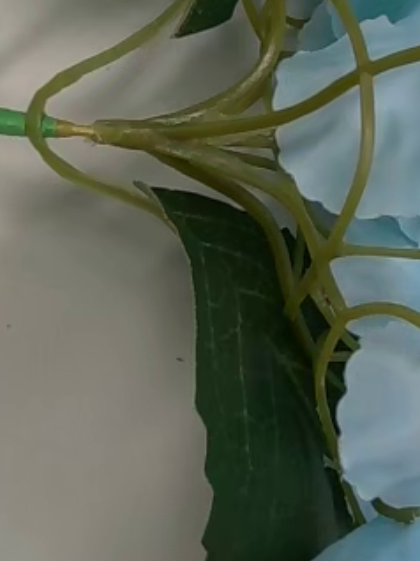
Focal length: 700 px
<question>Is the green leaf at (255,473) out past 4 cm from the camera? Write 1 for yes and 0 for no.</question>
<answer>1</answer>
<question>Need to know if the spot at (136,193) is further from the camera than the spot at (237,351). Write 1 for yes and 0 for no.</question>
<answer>1</answer>
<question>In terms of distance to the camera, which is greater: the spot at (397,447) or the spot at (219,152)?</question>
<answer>The spot at (219,152).</answer>
